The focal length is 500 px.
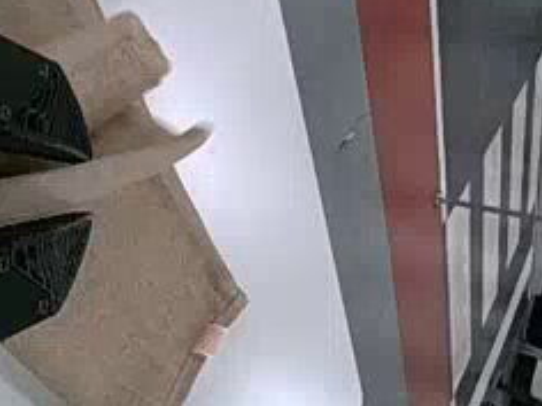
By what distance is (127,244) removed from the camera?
358 millimetres

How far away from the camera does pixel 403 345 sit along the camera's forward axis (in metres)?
3.54

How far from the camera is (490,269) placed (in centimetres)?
523.6

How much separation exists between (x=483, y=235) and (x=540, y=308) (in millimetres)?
4215

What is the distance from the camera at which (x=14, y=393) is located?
12.46 inches

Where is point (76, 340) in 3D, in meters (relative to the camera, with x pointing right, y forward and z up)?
(-0.132, 0.336, -0.094)

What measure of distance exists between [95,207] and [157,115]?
86 mm

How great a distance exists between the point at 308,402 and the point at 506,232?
552.2 cm

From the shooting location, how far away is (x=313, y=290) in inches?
23.84

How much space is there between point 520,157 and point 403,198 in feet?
10.45

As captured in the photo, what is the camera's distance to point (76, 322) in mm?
334

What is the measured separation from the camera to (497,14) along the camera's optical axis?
3908 mm

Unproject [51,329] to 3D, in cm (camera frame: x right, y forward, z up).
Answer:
(-14.1, 31.7, -8.1)

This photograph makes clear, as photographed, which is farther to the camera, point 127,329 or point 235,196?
point 235,196

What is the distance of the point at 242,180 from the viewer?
46.4 centimetres

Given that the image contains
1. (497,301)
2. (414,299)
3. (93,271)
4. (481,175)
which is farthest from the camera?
(497,301)

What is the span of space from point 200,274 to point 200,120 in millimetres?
130

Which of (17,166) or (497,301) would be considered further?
(497,301)

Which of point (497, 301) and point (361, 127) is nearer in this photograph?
point (361, 127)

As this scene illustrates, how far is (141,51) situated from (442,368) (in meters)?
4.71

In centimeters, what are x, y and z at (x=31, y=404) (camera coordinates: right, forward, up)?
(-15.9, 32.7, -13.4)

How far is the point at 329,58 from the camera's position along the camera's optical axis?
2.04 m

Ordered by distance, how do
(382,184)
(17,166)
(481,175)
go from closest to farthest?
(17,166) → (382,184) → (481,175)
